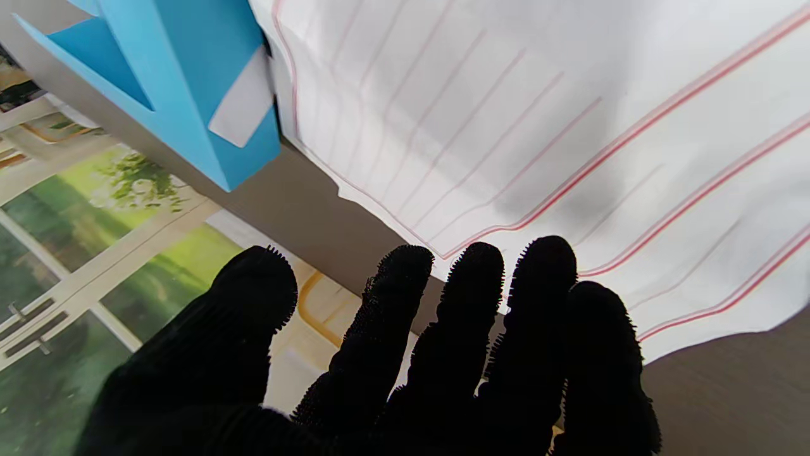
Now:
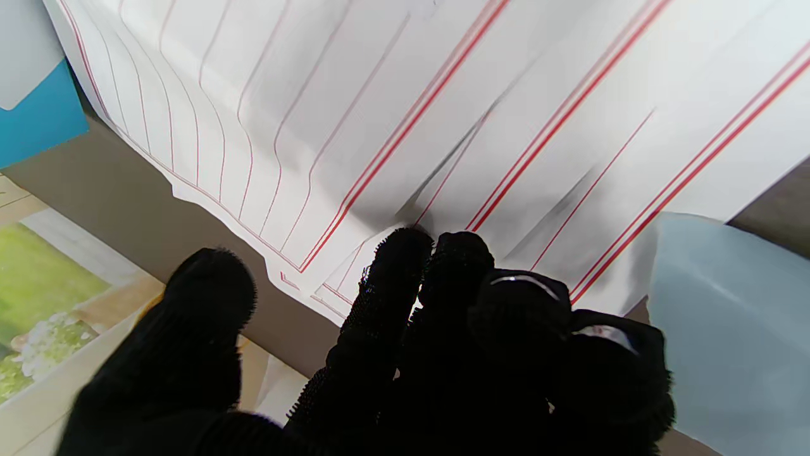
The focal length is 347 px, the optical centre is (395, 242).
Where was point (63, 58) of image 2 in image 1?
[273, 102]
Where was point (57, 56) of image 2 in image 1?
[270, 101]
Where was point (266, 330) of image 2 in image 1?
hidden
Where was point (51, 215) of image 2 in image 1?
[231, 212]
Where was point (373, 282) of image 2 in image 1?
on the gripper
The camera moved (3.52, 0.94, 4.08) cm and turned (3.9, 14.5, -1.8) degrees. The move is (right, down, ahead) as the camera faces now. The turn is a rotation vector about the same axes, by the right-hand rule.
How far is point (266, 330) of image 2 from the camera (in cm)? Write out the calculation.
In image 1: hidden, so can't triangulate
Depth by eye ≈ 32.4 cm
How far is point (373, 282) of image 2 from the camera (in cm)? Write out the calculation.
In image 1: it moves with the camera, so can't triangulate
Depth by eye ≈ 10.5 cm
